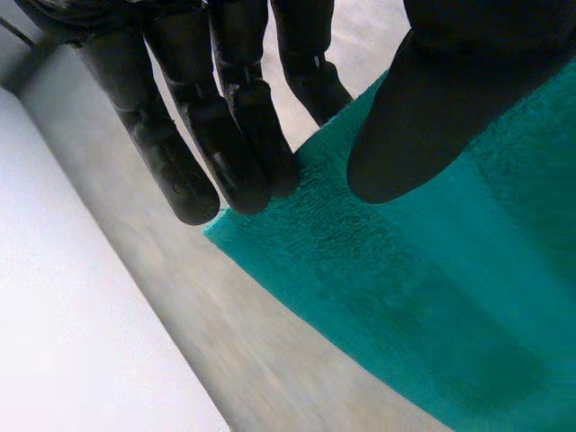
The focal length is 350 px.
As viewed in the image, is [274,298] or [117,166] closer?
[274,298]

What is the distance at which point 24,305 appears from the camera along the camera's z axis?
1.599 ft

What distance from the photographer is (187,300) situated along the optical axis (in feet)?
2.180

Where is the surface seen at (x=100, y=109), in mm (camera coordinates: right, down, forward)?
(-500, -291, 930)

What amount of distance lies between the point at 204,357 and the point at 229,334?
2.45 inches

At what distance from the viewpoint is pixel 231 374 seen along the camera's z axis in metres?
0.588

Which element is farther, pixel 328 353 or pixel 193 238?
pixel 193 238

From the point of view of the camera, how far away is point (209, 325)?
0.632 metres

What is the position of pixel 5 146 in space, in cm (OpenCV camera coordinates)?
(-62.8, -16.2, 77.8)

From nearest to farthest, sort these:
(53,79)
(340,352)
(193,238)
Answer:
1. (340,352)
2. (193,238)
3. (53,79)

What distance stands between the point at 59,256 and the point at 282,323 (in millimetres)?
408

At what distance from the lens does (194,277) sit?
2.212 ft

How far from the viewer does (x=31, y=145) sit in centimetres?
86.3

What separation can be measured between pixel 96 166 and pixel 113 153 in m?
0.055

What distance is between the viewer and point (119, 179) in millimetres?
829

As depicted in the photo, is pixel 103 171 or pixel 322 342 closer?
pixel 322 342

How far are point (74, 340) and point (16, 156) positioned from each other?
0.514 metres

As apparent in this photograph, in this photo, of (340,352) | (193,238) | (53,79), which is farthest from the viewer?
(53,79)

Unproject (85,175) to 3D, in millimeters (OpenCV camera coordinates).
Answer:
(-506, -110, 876)

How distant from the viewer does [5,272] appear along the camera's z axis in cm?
51.0

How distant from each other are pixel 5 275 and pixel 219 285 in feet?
1.042

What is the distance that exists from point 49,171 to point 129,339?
0.499m

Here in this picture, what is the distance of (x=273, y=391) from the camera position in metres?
0.555
